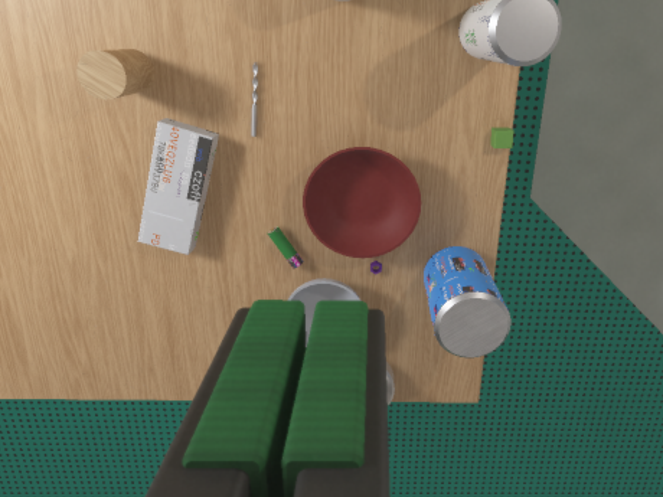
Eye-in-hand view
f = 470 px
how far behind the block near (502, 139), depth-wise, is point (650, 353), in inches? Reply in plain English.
The front-to-back separation from the block near (502, 139) back to point (650, 353) is 45.3 inches.
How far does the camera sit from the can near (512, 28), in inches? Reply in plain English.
The can near (512, 28) sits 12.1 inches from the camera.
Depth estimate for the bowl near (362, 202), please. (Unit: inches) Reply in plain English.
The picture puts the bowl near (362, 202) at a depth of 20.1 inches.
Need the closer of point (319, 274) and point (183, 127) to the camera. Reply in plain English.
When point (319, 274) and point (183, 127) are compared by distance to the camera, the closer is point (183, 127).
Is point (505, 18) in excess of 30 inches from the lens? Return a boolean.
false
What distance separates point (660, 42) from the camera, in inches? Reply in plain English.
In camera coordinates, point (660, 42) has a depth of 28.5 inches.
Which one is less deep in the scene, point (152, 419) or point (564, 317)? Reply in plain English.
Between point (152, 419) and point (564, 317), the one closer to the camera is point (564, 317).
